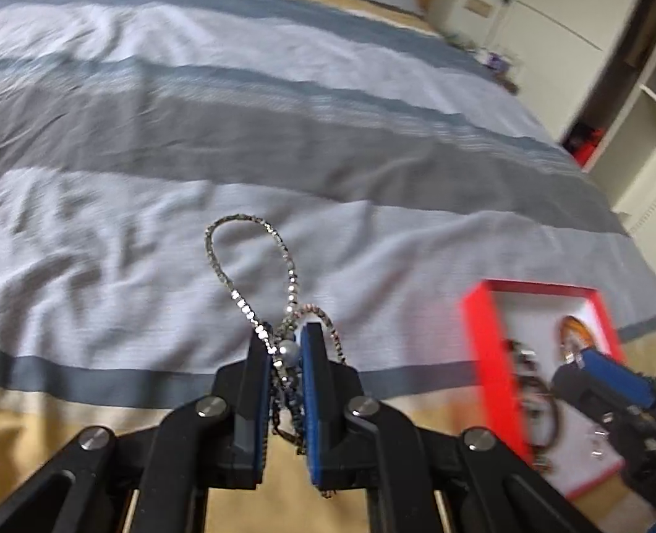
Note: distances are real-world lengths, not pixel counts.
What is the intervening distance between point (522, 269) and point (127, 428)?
0.411 meters

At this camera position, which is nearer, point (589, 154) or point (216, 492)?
point (216, 492)

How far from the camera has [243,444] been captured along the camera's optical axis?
72 millimetres

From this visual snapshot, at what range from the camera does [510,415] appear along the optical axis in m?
0.249

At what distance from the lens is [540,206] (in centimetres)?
52.0

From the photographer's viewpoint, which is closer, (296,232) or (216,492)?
(216,492)

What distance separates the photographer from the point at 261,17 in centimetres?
70.5

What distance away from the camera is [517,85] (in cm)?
161.4

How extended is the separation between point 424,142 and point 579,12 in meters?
1.531

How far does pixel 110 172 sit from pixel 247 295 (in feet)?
0.555

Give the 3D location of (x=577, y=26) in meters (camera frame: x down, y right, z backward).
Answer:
(-1.023, 1.168, -1.179)

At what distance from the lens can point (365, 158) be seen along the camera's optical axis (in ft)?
1.416

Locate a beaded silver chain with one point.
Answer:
(250, 250)

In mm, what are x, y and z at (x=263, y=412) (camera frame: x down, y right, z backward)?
(33, -14, -80)

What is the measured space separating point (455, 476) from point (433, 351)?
0.241m

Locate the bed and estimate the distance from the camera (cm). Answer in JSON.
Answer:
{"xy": [170, 139], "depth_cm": 34.0}

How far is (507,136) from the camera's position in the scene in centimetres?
67.1

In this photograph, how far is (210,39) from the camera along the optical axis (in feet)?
1.761

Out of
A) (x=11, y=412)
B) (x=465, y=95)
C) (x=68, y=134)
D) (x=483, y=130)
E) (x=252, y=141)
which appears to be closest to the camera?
(x=11, y=412)
